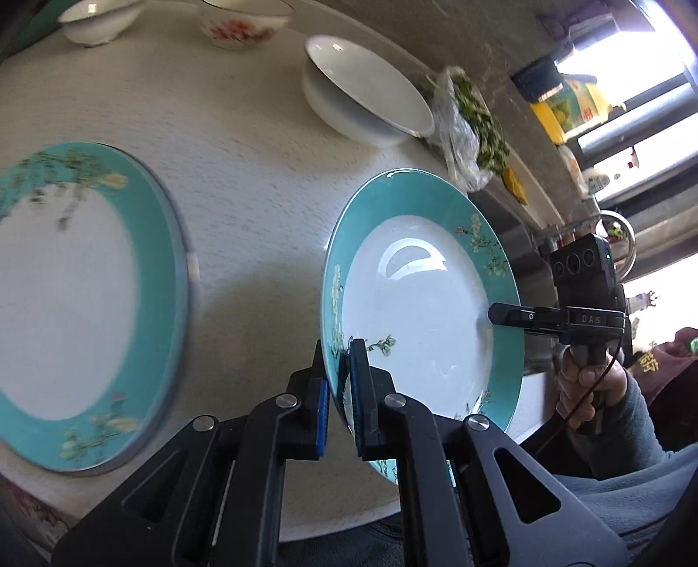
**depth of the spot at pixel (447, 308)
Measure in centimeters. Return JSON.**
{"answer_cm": 17.1}

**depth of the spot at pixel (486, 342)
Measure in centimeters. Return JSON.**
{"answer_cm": 17.8}

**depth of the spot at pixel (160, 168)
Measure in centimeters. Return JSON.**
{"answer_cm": 14.3}

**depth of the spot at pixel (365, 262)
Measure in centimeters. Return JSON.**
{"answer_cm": 14.6}

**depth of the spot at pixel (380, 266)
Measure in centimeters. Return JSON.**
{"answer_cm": 15.1}

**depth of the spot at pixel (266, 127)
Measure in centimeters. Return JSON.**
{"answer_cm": 19.7}

